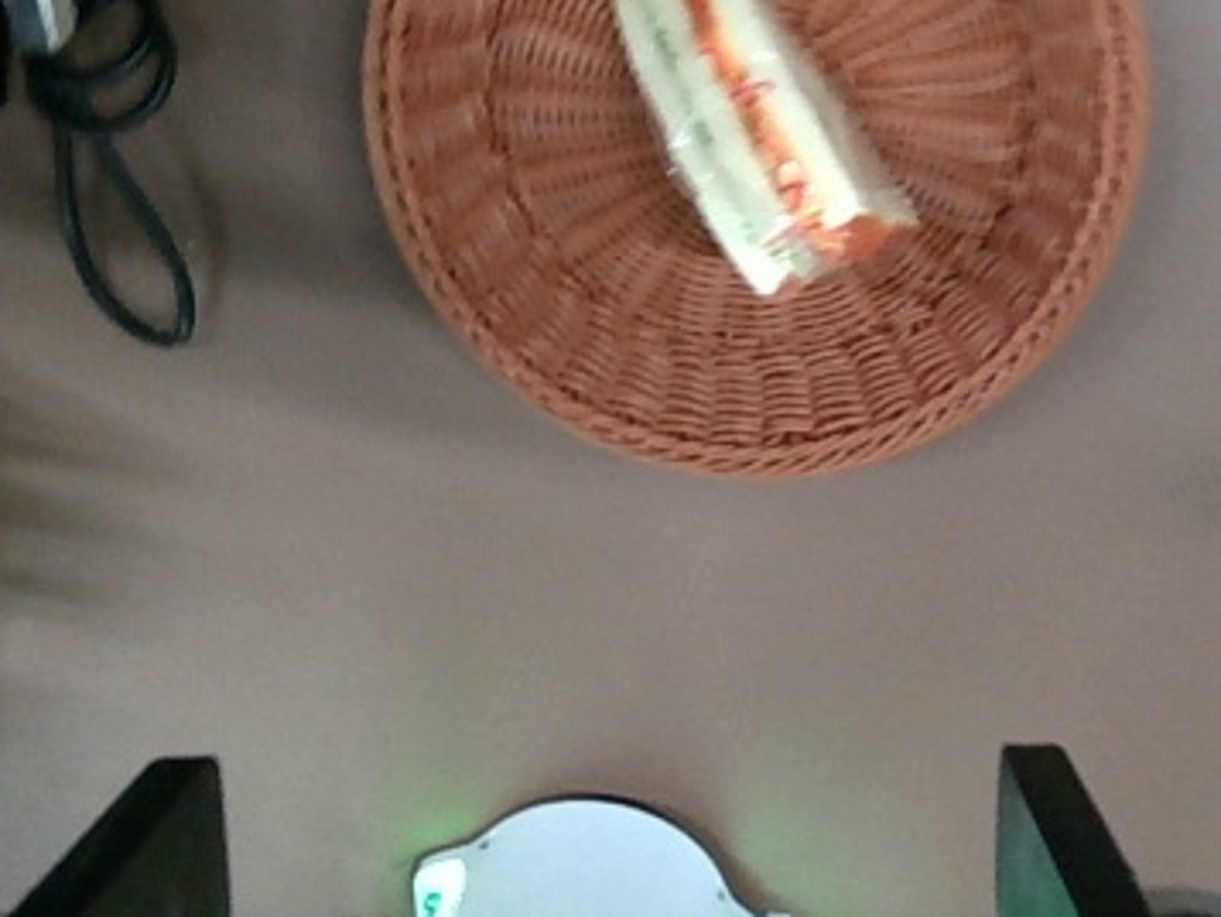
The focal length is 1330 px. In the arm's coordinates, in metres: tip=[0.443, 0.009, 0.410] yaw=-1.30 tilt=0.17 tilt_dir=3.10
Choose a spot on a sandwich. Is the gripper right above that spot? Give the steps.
Sandwich: at (757, 107)
Where the gripper would land: (788, 203)
Error right in the image: about -0.011 m
Error up in the image: about 0.027 m
Image right, in the arm's axes = (cos(yaw), sin(yaw)) = (cos(-1.30), sin(-1.30)) = (0.267, -0.964)
Image up, in the arm's axes = (-sin(yaw), cos(yaw)) = (0.964, 0.267)
Move = error right * image right + error up * image up = -0.011 * (0.267, -0.964) + 0.027 * (0.964, 0.267) = (0.023, 0.018) m
New position = tip + move = (0.443, 0.009) + (0.023, 0.018) = (0.466, 0.027) m
Distance to move = sqrt(0.023^2 + 0.018^2) = 0.029 m
Lined up (within 0.02 m)? 0.029 >= 0.02, so no
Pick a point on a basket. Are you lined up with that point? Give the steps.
Basket: at (542, 289)
Where the gripper would land: (788, 203)
Error right in the image: about -0.107 m
Error up in the image: about -0.060 m
Image right, in the arm's axes = (cos(yaw), sin(yaw)) = (cos(-1.30), sin(-1.30)) = (0.267, -0.964)
Image up, in the arm's axes = (-sin(yaw), cos(yaw)) = (0.964, 0.267)
Move = error right * image right + error up * image up = -0.107 * (0.267, -0.964) + (-0.060) * (0.964, 0.267) = (-0.086, 0.087) m
New position = tip + move = (0.443, 0.009) + (-0.086, 0.087) = (0.357, 0.096) m
Distance to move = sqrt((-0.086)^2 + 0.087^2) = 0.122 m
Lined up (within 0.02 m)? 0.122 >= 0.02, so no
